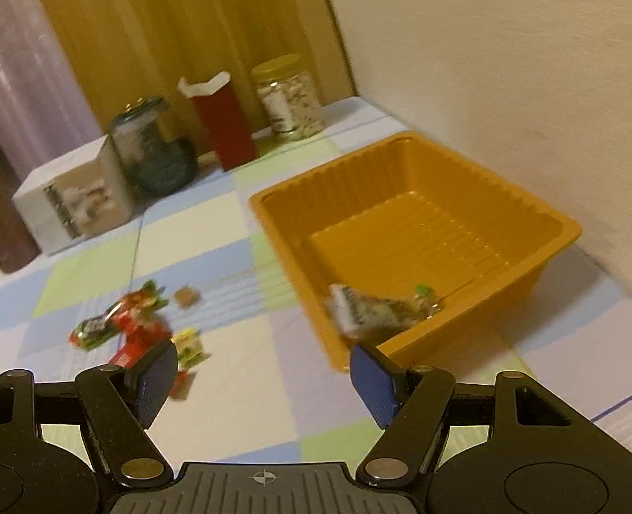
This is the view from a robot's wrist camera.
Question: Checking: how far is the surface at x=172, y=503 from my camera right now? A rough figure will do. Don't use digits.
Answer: five centimetres

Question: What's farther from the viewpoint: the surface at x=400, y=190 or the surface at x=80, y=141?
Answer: the surface at x=80, y=141

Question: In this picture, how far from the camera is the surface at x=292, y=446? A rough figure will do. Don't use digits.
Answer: twenty-eight centimetres

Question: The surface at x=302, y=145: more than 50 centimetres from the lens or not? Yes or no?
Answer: yes

